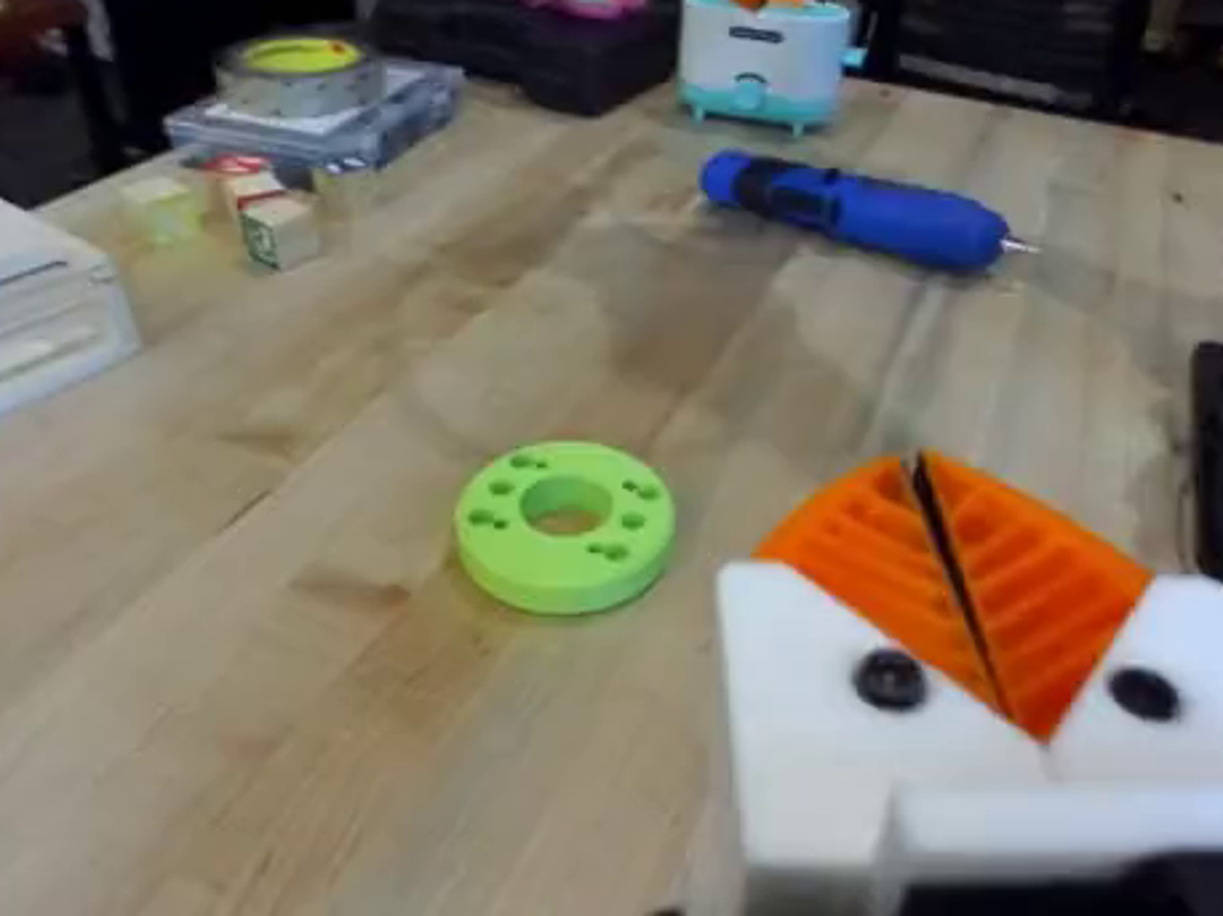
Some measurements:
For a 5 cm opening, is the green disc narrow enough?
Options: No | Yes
No
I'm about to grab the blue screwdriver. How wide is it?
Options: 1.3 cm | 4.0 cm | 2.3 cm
4.0 cm
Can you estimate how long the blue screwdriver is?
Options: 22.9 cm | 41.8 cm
22.9 cm
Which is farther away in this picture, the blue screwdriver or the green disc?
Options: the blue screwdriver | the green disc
the blue screwdriver
